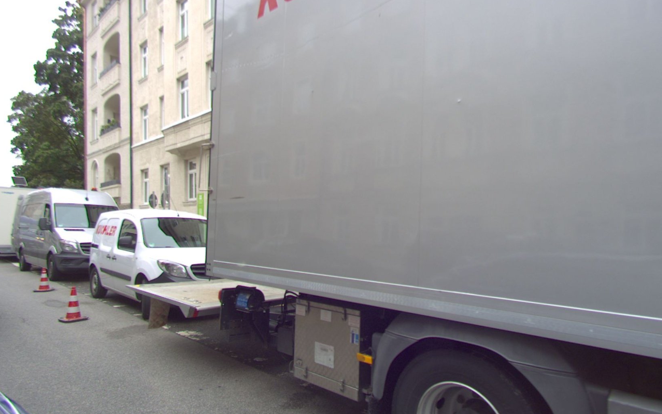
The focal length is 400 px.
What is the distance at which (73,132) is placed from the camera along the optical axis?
4600cm

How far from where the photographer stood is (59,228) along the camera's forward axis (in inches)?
425

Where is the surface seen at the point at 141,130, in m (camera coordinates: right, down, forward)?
(-11.08, -4.33, 24.05)

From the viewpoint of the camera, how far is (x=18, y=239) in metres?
13.4

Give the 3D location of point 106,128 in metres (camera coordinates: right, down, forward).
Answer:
(-15.07, -5.06, 27.64)

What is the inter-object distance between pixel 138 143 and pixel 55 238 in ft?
48.6

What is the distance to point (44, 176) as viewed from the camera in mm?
39571

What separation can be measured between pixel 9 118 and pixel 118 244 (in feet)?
147

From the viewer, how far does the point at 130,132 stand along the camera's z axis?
2505 centimetres

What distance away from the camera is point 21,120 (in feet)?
133

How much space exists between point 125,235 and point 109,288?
108 cm

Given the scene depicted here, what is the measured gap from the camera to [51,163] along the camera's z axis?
133 feet

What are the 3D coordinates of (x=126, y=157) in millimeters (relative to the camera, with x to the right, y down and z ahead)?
(-12713, -2986, 25508)

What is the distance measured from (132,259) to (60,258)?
516 cm

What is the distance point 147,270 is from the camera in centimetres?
618

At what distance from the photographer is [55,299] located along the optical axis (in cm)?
824

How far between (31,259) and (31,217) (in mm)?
1585

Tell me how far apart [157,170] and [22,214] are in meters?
8.49
